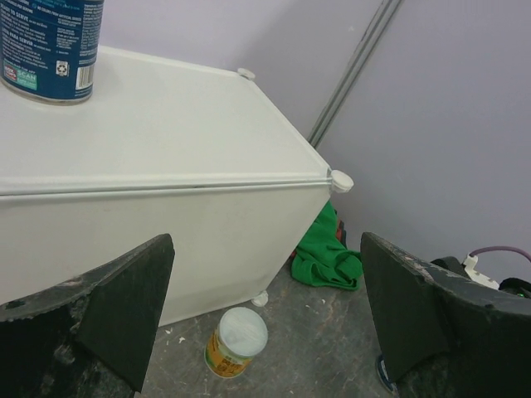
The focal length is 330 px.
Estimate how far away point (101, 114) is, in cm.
35.0
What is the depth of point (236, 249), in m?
0.447
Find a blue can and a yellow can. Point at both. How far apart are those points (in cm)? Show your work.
Blue can: at (51, 36), depth ≈ 28.9 cm
Yellow can: at (238, 339), depth ≈ 46.2 cm
Difference in the image plane ≈ 38.0 cm
Depth difference = 46.2 - 28.9 = 17.3 cm
Total distance = √(difference in the image plane² + depth difference²) = √(38.0² + 17.3²) = 41.8 cm
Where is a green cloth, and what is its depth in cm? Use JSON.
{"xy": [323, 263], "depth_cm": 71.6}
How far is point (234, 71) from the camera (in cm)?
65.4
